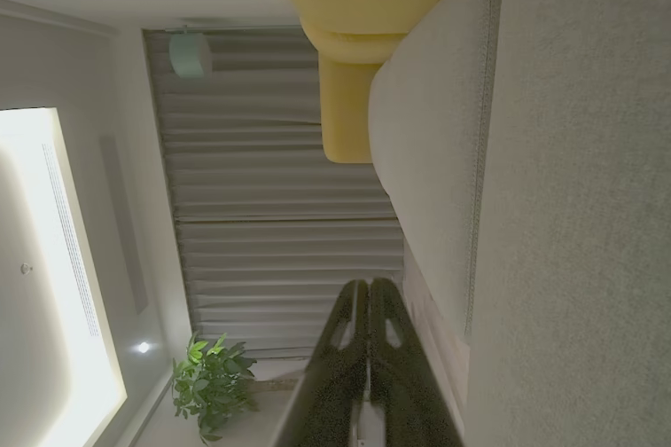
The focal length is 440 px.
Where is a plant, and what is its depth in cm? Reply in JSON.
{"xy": [212, 379], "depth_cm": 335.2}
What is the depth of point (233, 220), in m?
3.869
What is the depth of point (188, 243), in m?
3.942
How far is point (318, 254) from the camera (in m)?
3.997
